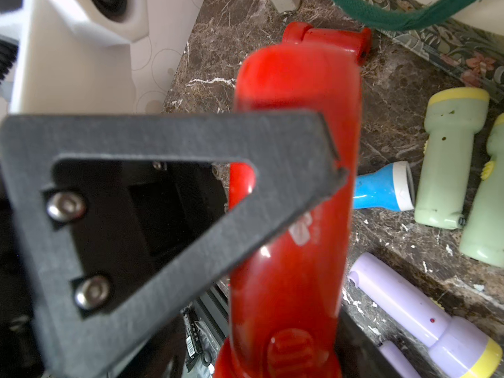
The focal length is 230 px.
how far away is the lilac flashlight @ (463,351) from the camera in this shot
[A] 18.3 cm [B] 32.7 cm [C] 10.2 cm
[A] 18.3 cm
in the cam frame, jaws up or down toward the lilac flashlight @ (463,351)
[A] down [B] up
[A] down
For alignment with the lilac flashlight @ (463,351), would you move the gripper left or right?
[A] left [B] right
[B] right
